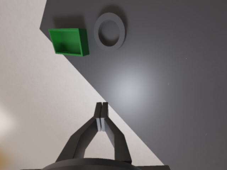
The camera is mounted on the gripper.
From the lens, the spot at (188, 68) is about 273mm away.
The distance between the lens and the spot at (173, 102) is 340mm.
The camera is separated from the tray at pixel (70, 41) by 369mm.
In camera coordinates, the spot at (18, 36) has a depth of 1615mm.
